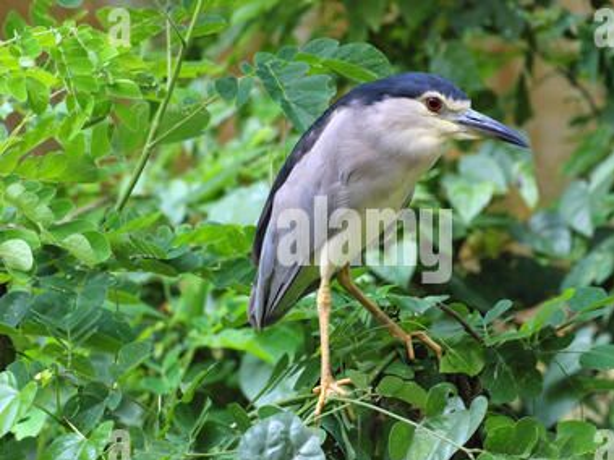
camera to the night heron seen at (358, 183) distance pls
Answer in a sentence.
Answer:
Measured from the camera, the night heron seen at (358, 183) is 122.2 cm away.
